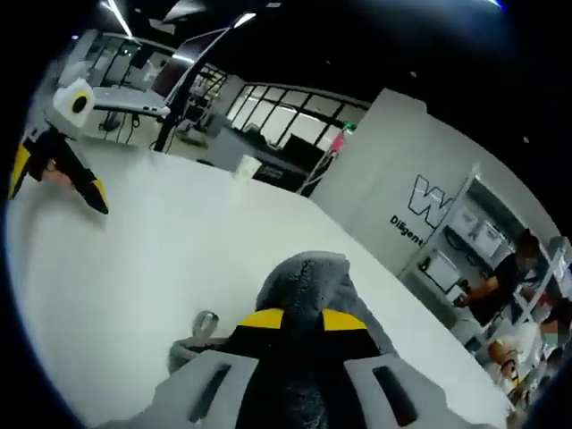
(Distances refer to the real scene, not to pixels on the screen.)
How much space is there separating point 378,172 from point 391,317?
83.18 inches

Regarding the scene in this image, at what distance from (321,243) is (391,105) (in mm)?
2517

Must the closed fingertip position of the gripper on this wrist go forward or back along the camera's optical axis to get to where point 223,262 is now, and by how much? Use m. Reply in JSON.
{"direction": "forward", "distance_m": 0.089}

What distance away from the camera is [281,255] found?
303 millimetres

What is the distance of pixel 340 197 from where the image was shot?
244.8 cm

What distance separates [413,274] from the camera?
188.0 centimetres

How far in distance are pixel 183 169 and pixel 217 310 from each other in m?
0.285

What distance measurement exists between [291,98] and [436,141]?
3.734 m

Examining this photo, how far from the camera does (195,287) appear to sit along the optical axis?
0.164 metres

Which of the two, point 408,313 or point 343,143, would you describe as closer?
point 408,313

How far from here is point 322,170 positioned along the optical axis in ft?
8.340

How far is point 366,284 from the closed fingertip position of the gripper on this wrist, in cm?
33.6

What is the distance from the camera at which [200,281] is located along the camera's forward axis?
173 mm

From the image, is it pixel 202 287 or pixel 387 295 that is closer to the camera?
pixel 202 287

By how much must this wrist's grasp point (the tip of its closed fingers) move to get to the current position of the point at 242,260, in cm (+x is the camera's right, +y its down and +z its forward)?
(-8.2, -0.6, 11.3)

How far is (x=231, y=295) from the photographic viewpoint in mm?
186

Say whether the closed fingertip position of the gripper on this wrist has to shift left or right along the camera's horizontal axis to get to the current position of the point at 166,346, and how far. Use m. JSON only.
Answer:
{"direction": "left", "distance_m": 0.113}

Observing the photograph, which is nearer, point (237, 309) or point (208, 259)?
point (237, 309)

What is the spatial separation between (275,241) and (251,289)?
12.4 centimetres

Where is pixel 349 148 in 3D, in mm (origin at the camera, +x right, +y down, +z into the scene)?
(718, -987, 2317)

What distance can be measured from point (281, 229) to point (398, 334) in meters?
0.338

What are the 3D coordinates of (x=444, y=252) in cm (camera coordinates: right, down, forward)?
(155.4, 30.9, 151.7)

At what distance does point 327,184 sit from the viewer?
8.301 feet

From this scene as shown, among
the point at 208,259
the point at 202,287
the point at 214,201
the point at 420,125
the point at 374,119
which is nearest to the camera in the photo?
the point at 202,287

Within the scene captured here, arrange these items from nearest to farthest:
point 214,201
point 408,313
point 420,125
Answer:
point 214,201 → point 408,313 → point 420,125

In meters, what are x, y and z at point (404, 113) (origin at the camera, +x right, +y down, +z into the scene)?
(1.393, -1.402, 1.845)

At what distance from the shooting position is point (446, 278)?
142.7cm
